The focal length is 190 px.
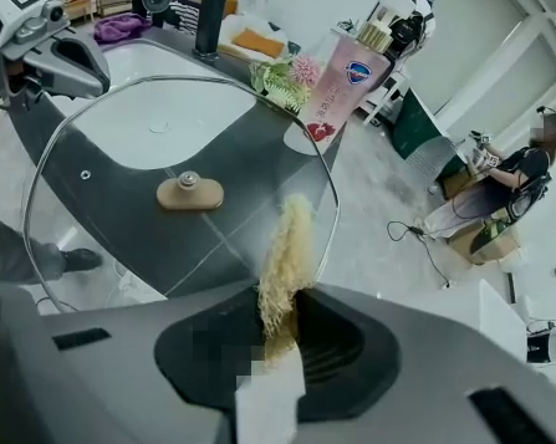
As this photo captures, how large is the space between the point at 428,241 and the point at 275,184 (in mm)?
2028

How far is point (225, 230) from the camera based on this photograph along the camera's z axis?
0.688 feet

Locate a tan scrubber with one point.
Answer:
[289,240]

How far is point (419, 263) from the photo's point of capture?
4.753 feet

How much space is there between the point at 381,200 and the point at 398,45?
4.717ft

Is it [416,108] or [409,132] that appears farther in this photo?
[409,132]

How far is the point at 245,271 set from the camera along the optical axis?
199 mm

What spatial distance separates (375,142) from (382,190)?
0.727 m

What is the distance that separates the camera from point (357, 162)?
5.536 feet

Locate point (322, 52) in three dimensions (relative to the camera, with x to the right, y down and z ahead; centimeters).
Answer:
(49.9, -188.5, 155.1)

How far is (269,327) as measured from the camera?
9.2 cm

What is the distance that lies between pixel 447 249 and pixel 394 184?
0.958 meters

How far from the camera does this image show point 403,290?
1.302 m

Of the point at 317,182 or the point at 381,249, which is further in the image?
the point at 381,249

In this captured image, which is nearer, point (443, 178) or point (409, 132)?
point (409, 132)

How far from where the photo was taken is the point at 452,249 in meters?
1.679

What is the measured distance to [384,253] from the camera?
1.382m

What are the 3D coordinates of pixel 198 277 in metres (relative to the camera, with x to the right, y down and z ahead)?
(-0.079, 0.058, 0.182)
